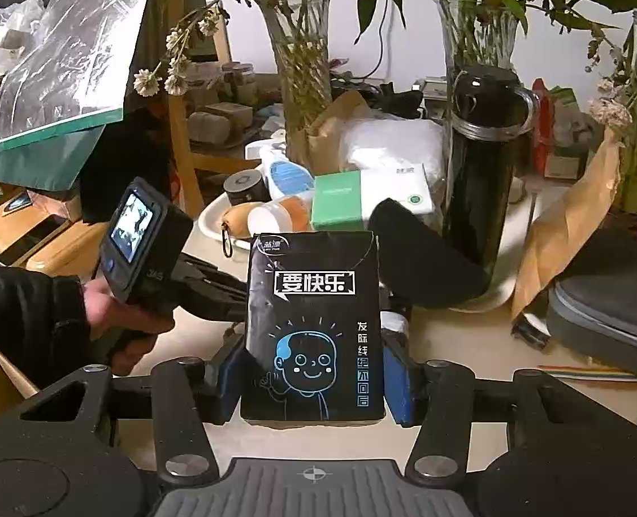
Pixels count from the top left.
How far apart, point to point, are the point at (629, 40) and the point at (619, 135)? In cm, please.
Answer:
20.2cm.
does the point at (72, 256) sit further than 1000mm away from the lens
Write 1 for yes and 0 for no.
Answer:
0
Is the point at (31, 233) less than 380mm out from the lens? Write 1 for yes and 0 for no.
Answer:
0
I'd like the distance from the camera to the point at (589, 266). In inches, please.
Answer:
13.8in.
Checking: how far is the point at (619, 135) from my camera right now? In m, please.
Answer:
0.298m.
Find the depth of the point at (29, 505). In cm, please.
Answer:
3.9cm.
